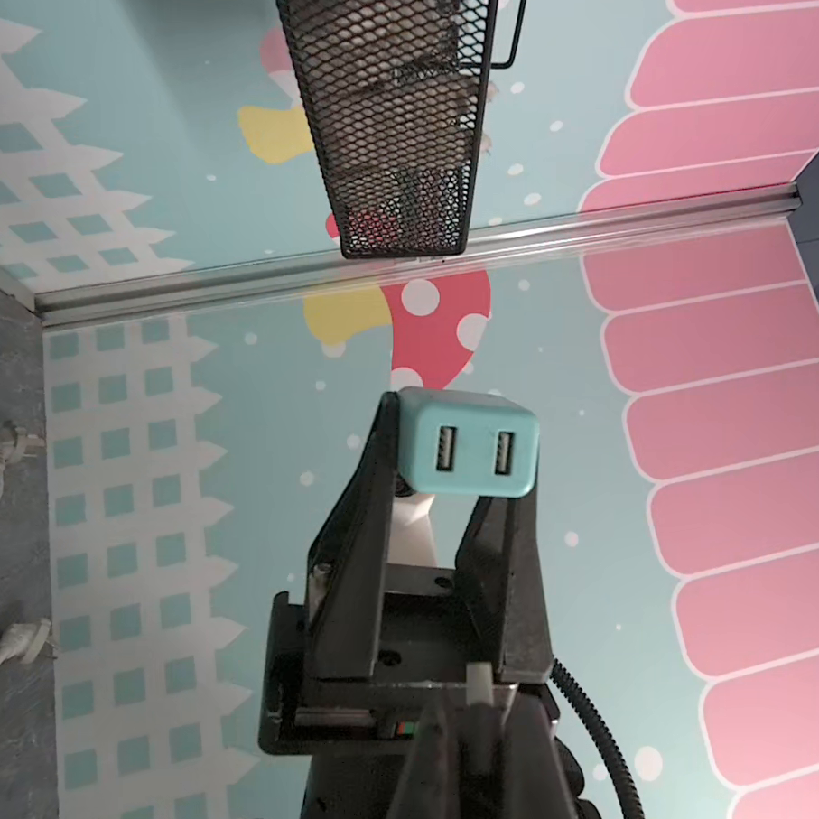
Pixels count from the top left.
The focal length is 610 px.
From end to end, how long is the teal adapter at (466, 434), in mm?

approx. 43 millimetres

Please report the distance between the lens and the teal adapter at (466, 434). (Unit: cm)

approx. 18.3 centimetres

